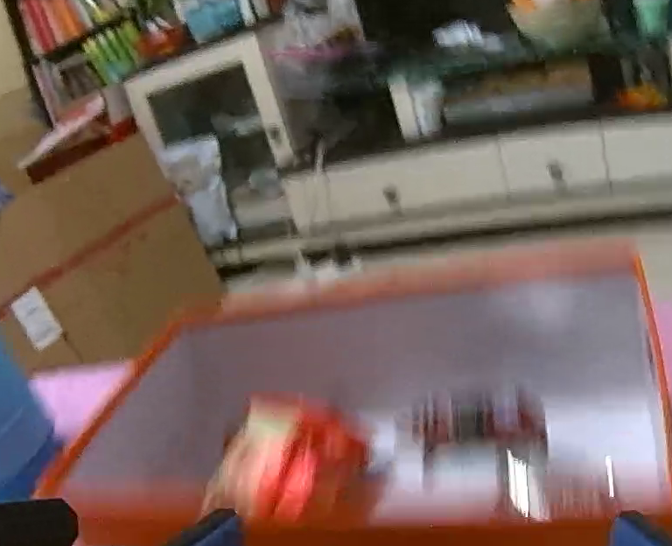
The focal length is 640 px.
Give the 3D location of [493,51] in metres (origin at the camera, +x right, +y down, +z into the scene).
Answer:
(0.362, -0.544, 1.482)

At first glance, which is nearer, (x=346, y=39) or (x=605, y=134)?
(x=605, y=134)

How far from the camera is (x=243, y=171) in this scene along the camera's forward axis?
1881mm

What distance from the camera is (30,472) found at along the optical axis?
47.1 cm

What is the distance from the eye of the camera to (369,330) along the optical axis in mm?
375

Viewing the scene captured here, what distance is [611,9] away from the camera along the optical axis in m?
1.357

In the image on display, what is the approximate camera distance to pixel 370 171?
62.50 inches

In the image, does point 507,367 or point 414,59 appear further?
point 414,59

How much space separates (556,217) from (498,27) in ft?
1.684

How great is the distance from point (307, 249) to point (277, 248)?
9.7cm

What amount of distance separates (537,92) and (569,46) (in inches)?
5.30

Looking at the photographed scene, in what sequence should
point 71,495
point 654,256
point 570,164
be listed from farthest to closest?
point 570,164 > point 654,256 > point 71,495

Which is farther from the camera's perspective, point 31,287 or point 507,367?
point 31,287

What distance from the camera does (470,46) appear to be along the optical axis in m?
1.538

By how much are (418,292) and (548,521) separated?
0.612ft

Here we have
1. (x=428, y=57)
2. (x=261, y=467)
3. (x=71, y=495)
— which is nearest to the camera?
(x=71, y=495)

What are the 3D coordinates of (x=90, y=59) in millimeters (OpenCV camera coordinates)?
(-863, -755, 2076)

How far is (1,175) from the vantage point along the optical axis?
2.026 meters

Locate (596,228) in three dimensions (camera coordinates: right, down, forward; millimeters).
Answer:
(606, -115, 1451)

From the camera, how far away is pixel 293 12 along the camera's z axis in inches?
68.94

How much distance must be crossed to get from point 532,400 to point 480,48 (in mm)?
1339

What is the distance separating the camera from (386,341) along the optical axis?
0.374 meters

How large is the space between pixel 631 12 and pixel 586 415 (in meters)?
1.329
